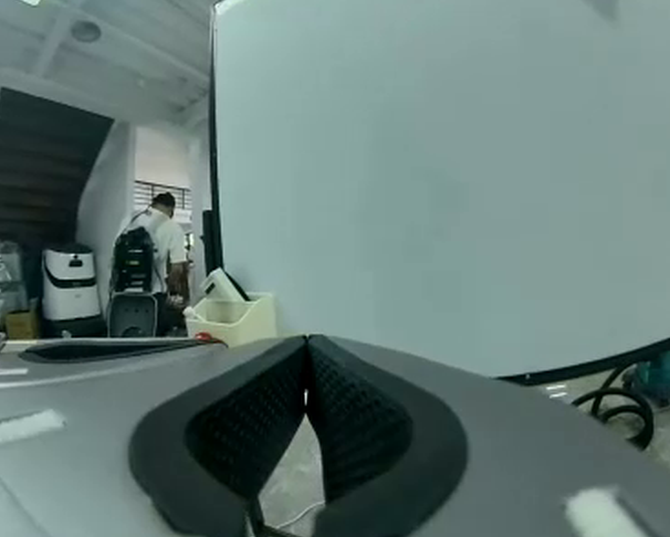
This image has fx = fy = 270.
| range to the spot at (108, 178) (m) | 2.10 |
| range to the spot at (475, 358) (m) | 0.32 |
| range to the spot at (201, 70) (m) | 1.76 |
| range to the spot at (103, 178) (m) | 2.15 |
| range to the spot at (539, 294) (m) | 0.28 |
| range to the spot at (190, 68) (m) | 1.70 |
